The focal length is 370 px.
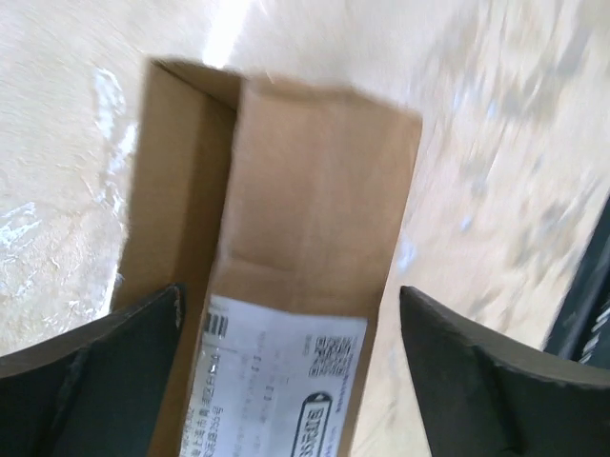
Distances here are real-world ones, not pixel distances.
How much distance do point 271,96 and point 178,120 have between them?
3.8cm

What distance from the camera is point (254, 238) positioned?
132 mm

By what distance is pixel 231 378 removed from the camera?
13.7cm

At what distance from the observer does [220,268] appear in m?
0.133

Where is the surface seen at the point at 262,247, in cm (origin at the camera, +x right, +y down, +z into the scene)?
(-1.7, 0.6, 13.2)

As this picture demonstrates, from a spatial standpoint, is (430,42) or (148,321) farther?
(430,42)

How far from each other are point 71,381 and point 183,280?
0.075 metres

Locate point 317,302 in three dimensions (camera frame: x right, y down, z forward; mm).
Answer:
(2, 26, 137)

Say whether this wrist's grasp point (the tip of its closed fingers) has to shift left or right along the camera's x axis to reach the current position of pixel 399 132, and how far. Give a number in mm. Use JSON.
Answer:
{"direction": "right", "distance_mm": 41}

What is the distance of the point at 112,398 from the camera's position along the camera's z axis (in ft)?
0.306

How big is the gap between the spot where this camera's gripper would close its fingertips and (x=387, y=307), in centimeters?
11.0

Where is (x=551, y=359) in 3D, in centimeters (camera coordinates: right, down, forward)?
(5.1, 2.7, 7.8)

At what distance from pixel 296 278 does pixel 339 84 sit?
0.127 metres

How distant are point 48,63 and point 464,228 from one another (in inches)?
9.79

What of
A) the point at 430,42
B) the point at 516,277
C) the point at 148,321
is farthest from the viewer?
the point at 516,277

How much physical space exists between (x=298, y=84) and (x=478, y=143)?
15.8cm

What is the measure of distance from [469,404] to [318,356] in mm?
67

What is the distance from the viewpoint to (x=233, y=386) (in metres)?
0.137

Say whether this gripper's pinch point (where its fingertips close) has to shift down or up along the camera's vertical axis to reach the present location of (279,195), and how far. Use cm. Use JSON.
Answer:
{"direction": "up", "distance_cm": 3.7}

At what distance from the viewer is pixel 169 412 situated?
14.4 cm

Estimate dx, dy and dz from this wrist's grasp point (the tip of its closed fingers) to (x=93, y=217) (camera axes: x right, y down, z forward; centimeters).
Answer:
(-10.1, -3.1, 3.8)

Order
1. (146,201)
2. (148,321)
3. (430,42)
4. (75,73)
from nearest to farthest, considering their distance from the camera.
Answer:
(148,321) → (146,201) → (75,73) → (430,42)

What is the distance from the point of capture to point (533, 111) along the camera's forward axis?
0.247 meters

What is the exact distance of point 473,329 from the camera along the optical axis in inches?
3.80

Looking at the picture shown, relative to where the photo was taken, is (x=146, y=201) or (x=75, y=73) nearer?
(x=146, y=201)

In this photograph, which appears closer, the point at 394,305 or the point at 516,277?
the point at 394,305

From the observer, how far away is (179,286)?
144 mm
